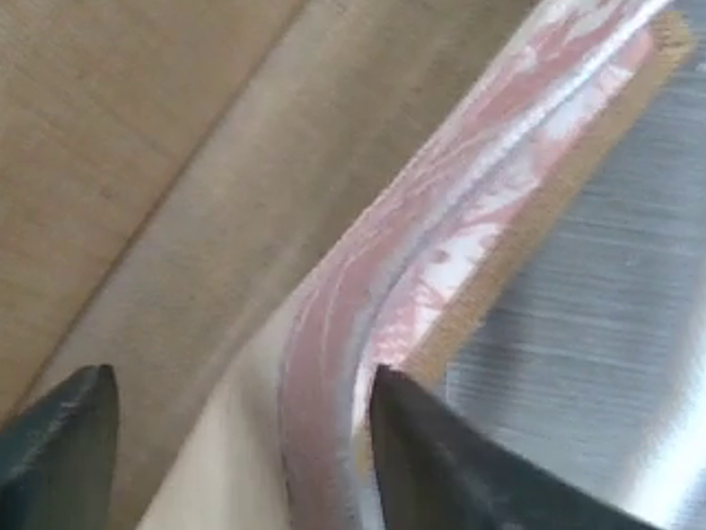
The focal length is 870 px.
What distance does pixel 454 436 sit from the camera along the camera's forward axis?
0.371ft

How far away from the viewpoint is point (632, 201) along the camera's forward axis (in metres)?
0.34

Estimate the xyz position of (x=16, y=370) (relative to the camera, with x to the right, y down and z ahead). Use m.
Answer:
(-0.127, 0.040, 0.313)

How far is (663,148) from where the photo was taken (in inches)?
13.51

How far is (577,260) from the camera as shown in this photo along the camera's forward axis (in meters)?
0.34

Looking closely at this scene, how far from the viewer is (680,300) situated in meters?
0.34

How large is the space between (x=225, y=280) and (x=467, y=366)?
100 mm

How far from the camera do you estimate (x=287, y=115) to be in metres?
0.35

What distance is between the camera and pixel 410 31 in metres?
0.35

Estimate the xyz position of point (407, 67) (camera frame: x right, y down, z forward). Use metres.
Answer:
(0.021, -0.079, 0.351)

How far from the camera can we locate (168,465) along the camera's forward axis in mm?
338

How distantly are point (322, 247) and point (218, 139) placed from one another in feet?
0.20

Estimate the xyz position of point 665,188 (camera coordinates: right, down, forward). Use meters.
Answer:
(0.117, -0.029, 0.342)

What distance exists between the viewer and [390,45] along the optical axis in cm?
35.3

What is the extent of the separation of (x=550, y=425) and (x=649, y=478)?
4.0 centimetres

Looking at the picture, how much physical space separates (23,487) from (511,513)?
0.179ft
